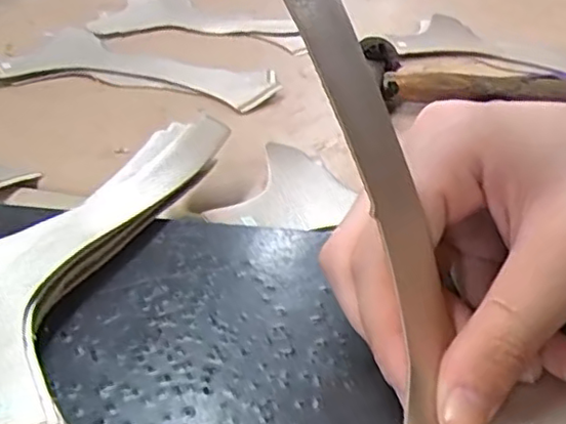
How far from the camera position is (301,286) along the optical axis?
220 millimetres

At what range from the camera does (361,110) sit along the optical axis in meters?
0.16

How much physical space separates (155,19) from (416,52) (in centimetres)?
20.6

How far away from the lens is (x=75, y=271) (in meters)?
0.21

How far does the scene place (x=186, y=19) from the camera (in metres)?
0.53

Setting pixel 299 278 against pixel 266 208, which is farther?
pixel 266 208

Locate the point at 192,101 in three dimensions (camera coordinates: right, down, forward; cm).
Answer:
(-5.6, -6.8, 41.1)

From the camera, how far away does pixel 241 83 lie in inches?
16.68

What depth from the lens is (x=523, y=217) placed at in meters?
0.17

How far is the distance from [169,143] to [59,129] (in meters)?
0.13

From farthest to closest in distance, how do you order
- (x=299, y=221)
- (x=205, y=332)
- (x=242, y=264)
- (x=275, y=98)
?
1. (x=275, y=98)
2. (x=299, y=221)
3. (x=242, y=264)
4. (x=205, y=332)

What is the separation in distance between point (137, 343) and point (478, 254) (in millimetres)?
108

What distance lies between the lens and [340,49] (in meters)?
0.16

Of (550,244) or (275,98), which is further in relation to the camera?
(275,98)

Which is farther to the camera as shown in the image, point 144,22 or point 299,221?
point 144,22

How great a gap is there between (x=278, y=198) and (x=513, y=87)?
169mm

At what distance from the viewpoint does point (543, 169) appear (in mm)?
171

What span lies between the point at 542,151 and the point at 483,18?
0.39m

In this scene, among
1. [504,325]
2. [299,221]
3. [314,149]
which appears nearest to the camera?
[504,325]

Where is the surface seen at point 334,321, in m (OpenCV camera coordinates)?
(0.016, 0.034, 0.207)

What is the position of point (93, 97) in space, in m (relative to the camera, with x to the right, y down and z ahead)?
(-0.119, -0.072, 0.421)

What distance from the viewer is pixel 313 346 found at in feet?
0.65

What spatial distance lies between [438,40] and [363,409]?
35.7 centimetres
